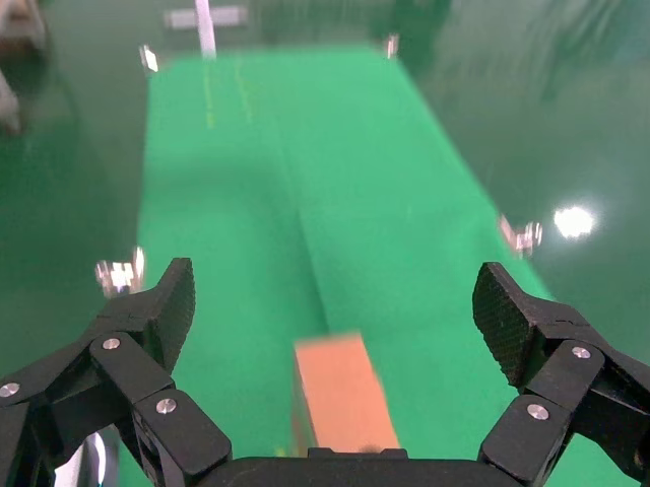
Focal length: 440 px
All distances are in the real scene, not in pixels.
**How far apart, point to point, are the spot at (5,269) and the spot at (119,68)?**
Best guess: 108.6 centimeters.

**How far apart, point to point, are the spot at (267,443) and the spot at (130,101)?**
Best guess: 165.9 centimeters.

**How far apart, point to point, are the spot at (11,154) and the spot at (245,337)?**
Best guess: 148.9 centimeters.

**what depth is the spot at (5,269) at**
It's roughly 125.9 centimeters from the lens.

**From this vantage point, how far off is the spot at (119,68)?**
It's about 193.0 centimeters away.

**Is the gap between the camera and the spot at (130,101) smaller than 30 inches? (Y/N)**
N.

